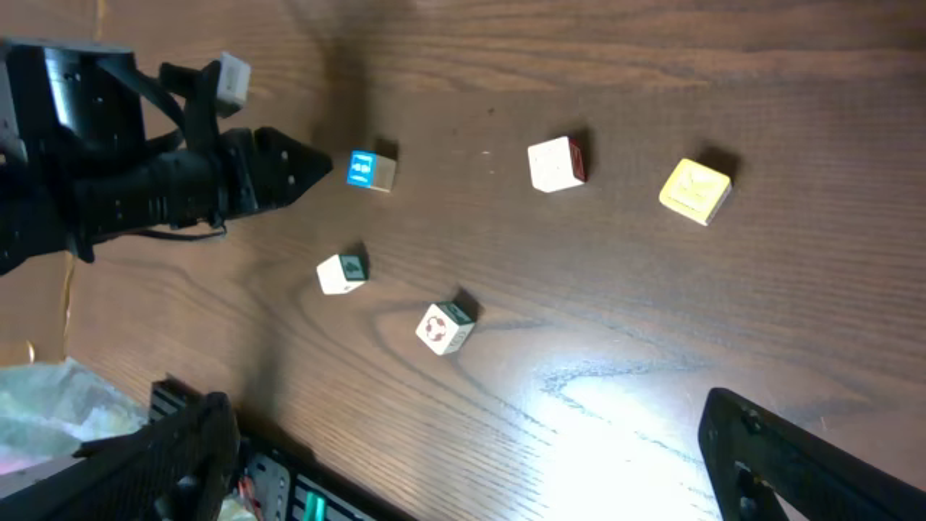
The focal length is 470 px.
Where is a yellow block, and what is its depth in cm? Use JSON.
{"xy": [696, 188], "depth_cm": 27.9}
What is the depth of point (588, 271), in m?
0.343
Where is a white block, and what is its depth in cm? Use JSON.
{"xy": [444, 326], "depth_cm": 37.1}
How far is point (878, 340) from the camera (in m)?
0.256
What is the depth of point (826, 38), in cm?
27.2
